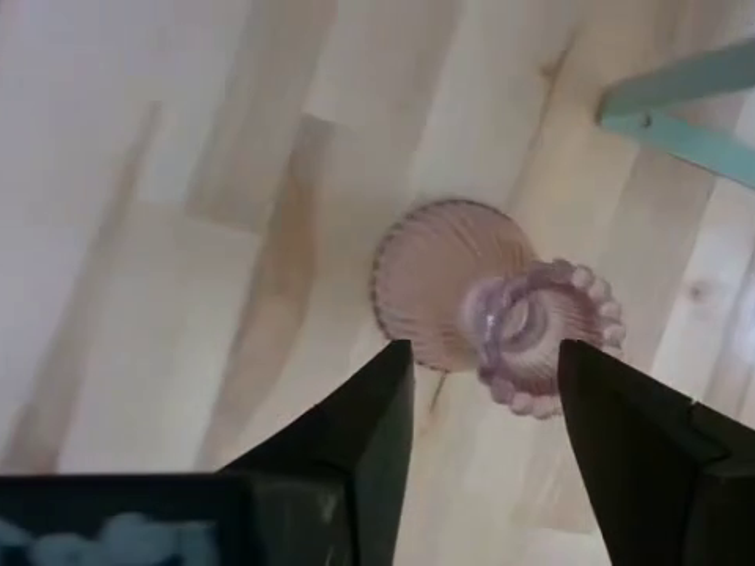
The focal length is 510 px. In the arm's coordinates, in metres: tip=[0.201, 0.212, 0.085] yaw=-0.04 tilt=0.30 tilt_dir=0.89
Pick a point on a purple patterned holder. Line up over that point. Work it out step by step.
Purple patterned holder: pixel (445, 264)
Where the gripper would land: (430, 301)
Offset right in the picture ≈ 0.006 m
Offset up in the picture ≈ 0.014 m
Picture right, in the arm's axes = (cos(yaw), sin(yaw)) = (cos(-0.04), sin(-0.04)) = (0.999, -0.040)
Picture up, in the arm's axes = (-sin(yaw), cos(yaw)) = (0.040, 0.999)
Move = offset right × picture right + offset up × picture up = 0.006 × (0.999, -0.040) + 0.014 × (0.040, 0.999) = (0.007, 0.014) m
Goal = tip + move = (0.201, 0.212) + (0.007, 0.014) = (0.208, 0.226) m
Distance to move = √(0.007² + 0.014²) = 0.016 m
Already lined up (within 0.02 m)? 0.016 < 0.02, so yes
